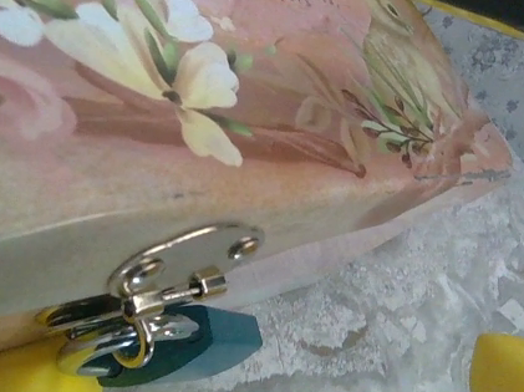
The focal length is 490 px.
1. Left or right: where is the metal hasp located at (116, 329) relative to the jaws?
left
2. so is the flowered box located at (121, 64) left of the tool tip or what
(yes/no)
Yes.
